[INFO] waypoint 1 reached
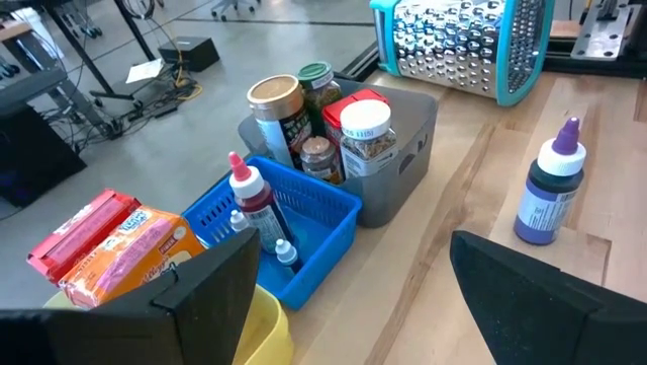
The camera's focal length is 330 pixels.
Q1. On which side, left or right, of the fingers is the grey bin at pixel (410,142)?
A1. right

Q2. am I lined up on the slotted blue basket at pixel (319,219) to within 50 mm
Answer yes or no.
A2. no

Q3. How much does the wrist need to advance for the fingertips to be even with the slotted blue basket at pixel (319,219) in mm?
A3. ~220 mm

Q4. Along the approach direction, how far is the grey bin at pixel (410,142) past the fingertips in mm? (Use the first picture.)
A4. ~202 mm

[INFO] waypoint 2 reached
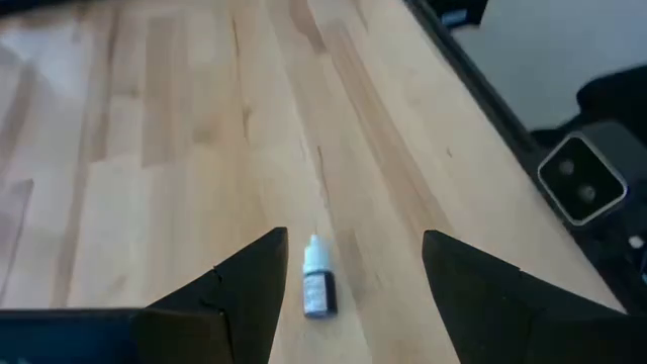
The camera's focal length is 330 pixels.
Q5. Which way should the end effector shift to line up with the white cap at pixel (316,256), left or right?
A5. left

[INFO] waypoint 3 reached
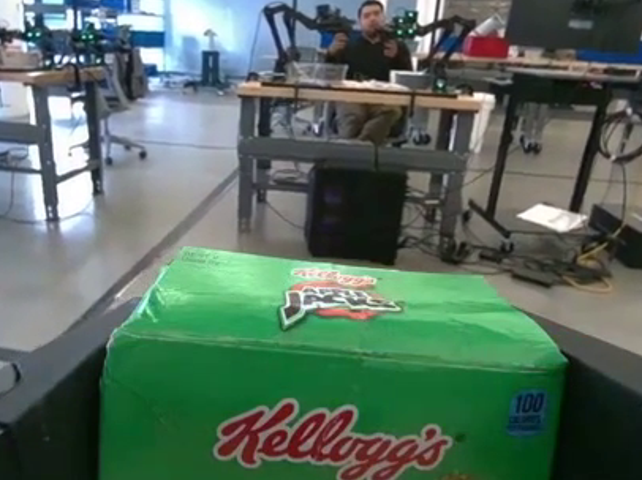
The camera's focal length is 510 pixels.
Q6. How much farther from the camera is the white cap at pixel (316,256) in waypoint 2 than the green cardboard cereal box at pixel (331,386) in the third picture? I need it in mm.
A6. 120 mm

